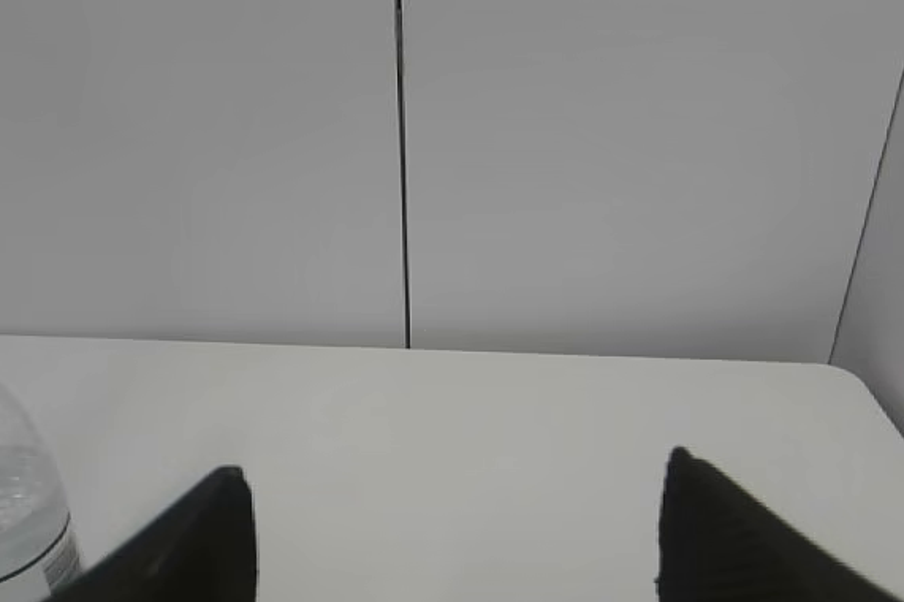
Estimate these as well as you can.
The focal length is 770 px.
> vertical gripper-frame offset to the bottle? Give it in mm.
down: 114
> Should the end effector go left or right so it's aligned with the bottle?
left
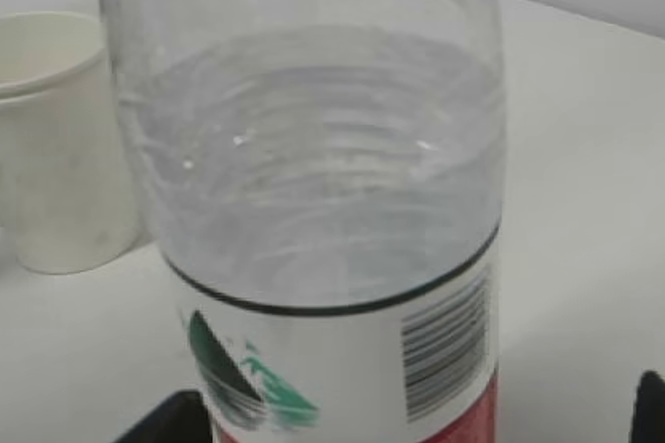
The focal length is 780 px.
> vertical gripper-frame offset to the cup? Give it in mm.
up: 18
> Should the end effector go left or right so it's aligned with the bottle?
left
